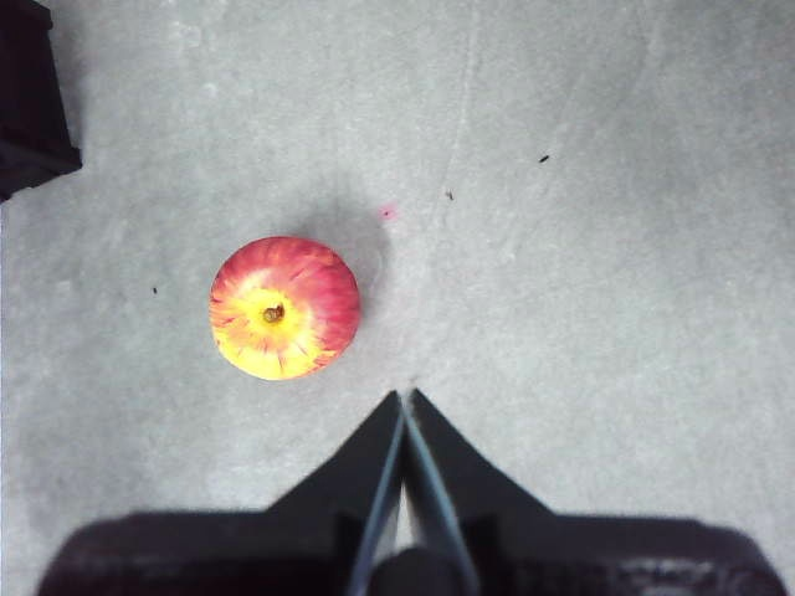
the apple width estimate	7.4 cm
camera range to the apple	26.9 cm
